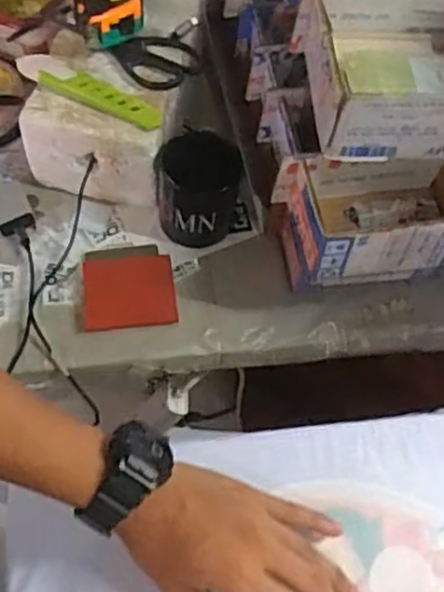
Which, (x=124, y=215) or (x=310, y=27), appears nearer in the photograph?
(x=310, y=27)

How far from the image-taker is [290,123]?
0.695 m

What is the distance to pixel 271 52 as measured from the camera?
69.6cm

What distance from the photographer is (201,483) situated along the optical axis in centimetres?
45.6

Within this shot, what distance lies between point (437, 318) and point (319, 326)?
124 mm

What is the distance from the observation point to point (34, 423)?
40.9 centimetres

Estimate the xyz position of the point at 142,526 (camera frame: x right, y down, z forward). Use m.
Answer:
(-0.049, 0.140, 0.438)

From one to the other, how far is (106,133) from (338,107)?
0.774 feet

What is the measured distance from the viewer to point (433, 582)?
1.594 feet

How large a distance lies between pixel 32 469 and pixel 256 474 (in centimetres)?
16.7

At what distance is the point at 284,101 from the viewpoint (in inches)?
26.42

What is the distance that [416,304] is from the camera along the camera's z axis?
29.09 inches

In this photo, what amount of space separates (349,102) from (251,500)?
1.021 feet

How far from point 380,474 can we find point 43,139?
45.1cm

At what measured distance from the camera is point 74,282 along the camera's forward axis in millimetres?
725

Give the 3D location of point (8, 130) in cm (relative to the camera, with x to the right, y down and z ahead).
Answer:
(-24.4, -19.0, 79.3)

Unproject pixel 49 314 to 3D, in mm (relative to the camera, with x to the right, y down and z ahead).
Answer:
(-172, 17, 701)

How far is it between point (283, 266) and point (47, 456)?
395mm

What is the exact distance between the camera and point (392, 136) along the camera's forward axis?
60.4cm
